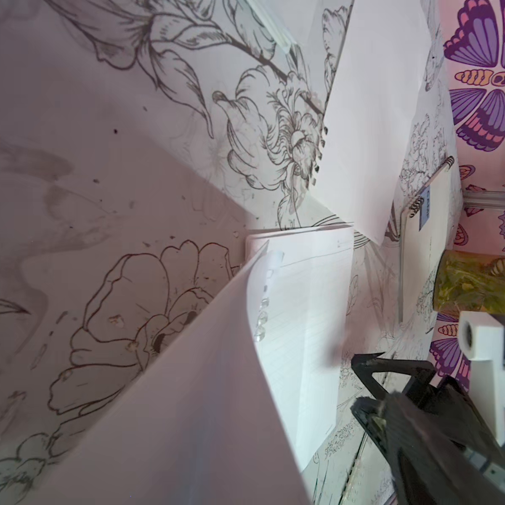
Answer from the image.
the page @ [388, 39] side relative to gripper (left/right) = right
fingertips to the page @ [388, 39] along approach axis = 10.3 inches
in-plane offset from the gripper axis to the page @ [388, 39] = right 3.9 inches / up 5.2 inches
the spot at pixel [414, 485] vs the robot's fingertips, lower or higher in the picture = lower
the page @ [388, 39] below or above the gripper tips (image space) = above
